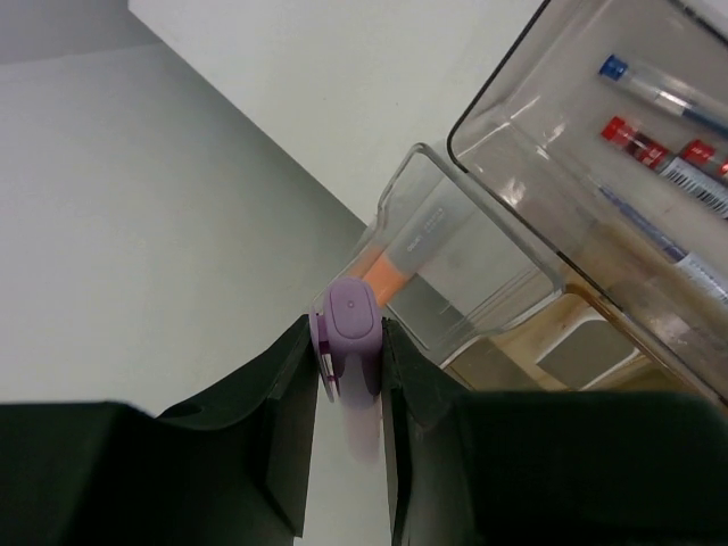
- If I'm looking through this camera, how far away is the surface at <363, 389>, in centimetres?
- Close to 14 centimetres.
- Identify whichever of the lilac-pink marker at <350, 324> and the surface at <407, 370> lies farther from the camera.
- That would be the lilac-pink marker at <350, 324>.
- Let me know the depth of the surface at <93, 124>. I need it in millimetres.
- Depth: 360 millimetres.
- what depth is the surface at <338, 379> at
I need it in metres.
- That's 0.14 metres.
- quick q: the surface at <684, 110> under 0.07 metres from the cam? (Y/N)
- N
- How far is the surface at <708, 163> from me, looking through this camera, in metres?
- 0.17 metres or so.
